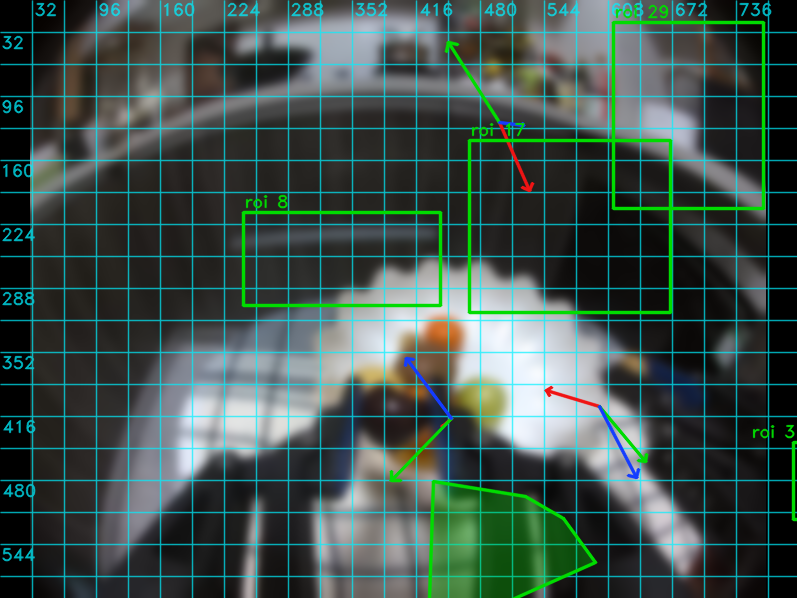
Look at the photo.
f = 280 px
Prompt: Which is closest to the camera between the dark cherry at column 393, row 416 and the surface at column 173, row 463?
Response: dark cherry at column 393, row 416

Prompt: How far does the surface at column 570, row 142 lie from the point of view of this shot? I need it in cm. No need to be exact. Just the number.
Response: 56

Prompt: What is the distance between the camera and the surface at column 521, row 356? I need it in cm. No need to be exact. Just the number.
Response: 31

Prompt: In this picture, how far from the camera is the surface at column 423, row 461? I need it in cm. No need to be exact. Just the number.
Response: 19

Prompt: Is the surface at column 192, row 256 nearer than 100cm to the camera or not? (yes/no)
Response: yes

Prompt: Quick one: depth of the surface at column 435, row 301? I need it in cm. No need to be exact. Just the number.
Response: 35

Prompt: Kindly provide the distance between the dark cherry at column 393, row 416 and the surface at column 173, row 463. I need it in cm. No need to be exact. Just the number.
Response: 92

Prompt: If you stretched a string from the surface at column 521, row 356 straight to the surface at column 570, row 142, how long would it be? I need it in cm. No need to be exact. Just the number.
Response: 66

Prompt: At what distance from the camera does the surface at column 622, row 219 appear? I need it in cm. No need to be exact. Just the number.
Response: 48

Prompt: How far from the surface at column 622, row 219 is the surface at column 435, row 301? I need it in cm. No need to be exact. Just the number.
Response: 54

